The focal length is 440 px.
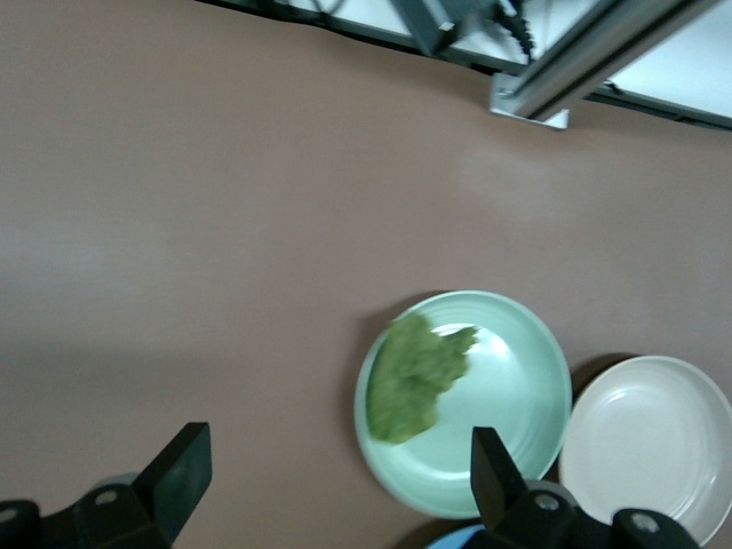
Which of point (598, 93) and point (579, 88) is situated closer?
point (579, 88)

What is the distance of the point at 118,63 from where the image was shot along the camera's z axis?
37.1 cm

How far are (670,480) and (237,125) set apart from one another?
0.549 metres

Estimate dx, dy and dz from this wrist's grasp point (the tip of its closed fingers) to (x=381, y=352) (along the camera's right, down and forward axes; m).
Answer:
(0.020, -0.001, 0.208)

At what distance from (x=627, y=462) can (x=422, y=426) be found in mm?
234

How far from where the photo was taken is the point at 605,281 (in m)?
0.446

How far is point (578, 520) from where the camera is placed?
10.1cm

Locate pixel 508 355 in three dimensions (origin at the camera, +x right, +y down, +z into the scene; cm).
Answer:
(13.1, 7.2, 41.9)

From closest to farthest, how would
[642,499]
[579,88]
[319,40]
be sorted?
[579,88] → [319,40] → [642,499]

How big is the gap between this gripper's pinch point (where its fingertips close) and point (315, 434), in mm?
238

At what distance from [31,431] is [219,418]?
0.469ft

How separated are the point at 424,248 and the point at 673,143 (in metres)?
0.299

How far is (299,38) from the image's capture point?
1.308ft

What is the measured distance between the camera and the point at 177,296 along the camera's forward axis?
372mm

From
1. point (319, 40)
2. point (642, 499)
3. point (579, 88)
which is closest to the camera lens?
point (579, 88)

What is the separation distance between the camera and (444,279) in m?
0.414

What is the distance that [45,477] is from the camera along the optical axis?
349 mm

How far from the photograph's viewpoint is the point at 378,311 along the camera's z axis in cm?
40.2

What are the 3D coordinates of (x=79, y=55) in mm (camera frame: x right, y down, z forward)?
(-242, -187, 366)

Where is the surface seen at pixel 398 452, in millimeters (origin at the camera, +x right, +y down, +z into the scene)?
(25, 151, 385)

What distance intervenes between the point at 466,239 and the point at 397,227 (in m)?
0.067

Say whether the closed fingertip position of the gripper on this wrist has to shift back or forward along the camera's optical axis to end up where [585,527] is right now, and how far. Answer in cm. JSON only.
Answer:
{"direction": "back", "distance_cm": 6.3}

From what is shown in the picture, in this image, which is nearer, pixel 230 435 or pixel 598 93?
pixel 230 435

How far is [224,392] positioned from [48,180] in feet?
0.742

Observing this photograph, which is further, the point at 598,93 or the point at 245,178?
the point at 598,93

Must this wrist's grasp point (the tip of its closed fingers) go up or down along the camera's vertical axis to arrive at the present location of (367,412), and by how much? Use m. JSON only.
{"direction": "down", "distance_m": 0.050}

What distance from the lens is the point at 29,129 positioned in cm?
35.8
